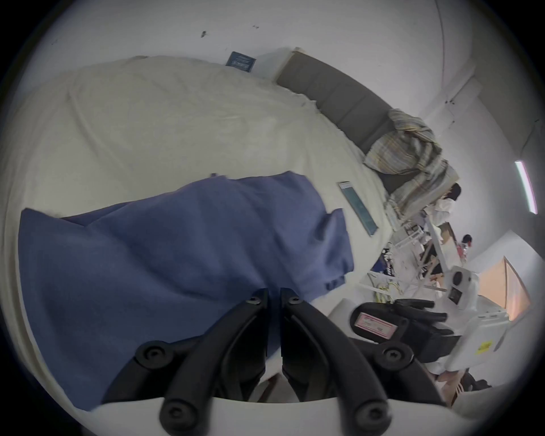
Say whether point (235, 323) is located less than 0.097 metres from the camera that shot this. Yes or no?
Yes.
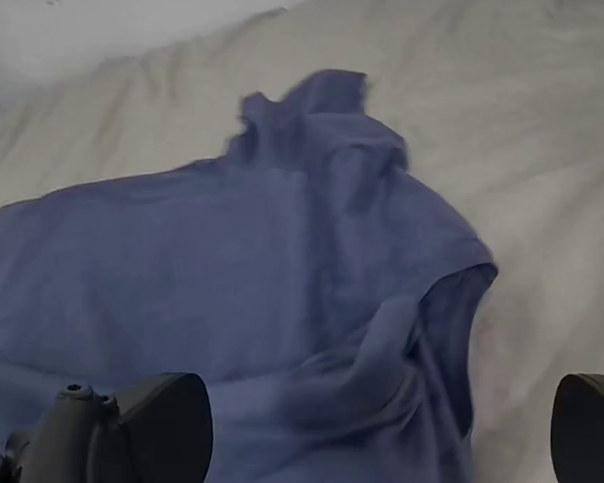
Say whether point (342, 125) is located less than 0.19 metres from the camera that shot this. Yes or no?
No.
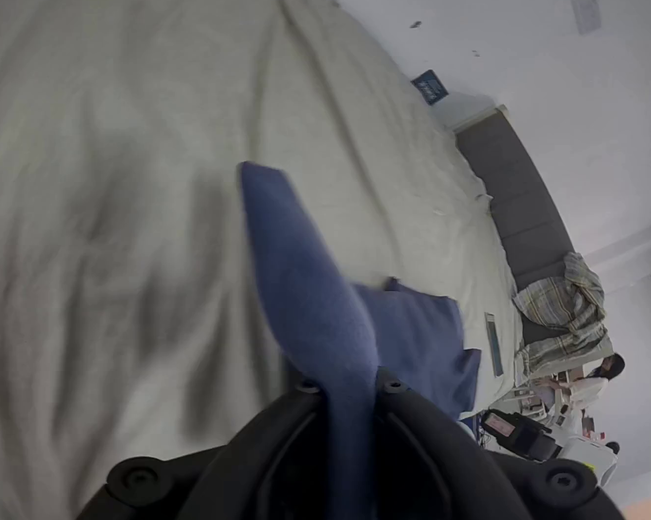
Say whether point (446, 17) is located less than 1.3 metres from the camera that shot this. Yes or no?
Yes.
